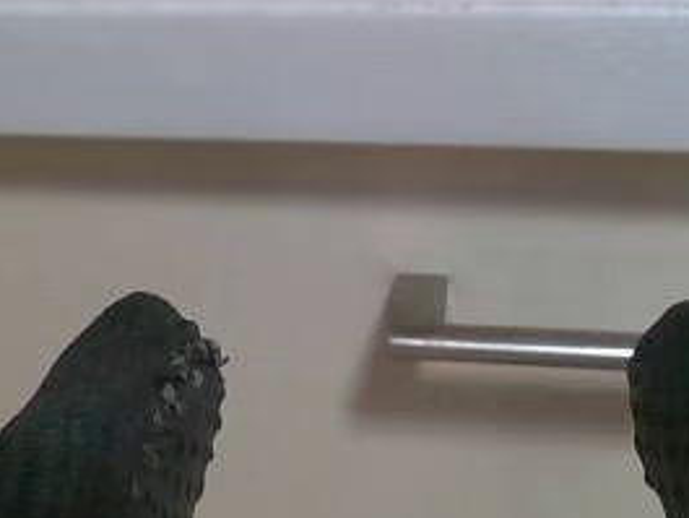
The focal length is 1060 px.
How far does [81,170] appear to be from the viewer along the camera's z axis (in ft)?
0.96

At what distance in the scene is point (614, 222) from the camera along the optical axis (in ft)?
0.90

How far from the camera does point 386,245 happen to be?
0.956 feet

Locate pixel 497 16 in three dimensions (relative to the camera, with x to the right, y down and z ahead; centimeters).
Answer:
(3.5, -5.6, 24.5)

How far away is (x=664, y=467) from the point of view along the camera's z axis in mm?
98

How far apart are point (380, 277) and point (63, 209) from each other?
9.3 centimetres

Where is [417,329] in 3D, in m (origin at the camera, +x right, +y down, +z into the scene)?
(0.020, 0.020, 0.292)

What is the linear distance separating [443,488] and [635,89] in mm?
155

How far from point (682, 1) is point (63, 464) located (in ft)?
0.70

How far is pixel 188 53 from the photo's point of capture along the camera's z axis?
262mm

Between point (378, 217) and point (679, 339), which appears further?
point (378, 217)

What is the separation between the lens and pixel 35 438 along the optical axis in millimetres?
75

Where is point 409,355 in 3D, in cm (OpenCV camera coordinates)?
(1.7, 2.6, 28.7)

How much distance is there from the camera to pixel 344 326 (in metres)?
0.31

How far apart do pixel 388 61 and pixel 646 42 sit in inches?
2.34

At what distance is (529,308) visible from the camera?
29.3cm

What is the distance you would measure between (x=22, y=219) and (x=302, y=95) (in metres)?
0.10

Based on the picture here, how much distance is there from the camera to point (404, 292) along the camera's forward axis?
299 millimetres

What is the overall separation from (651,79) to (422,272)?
0.275ft
